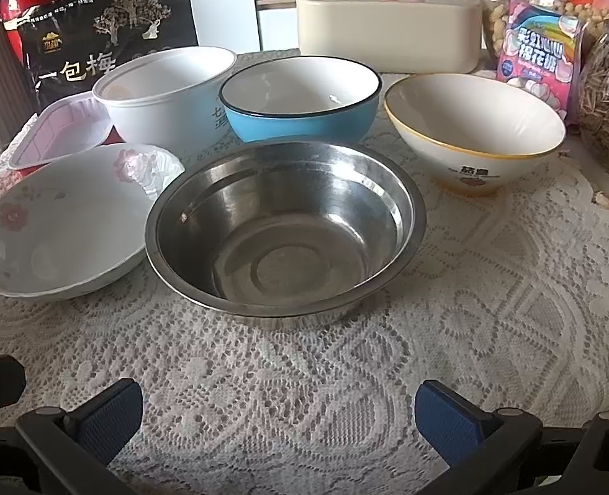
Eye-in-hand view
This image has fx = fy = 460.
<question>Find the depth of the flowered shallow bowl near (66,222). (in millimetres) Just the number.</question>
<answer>373</answer>
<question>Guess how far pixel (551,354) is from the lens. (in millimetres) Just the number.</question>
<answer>254</answer>
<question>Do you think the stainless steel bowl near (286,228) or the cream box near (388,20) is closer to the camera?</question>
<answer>stainless steel bowl</answer>
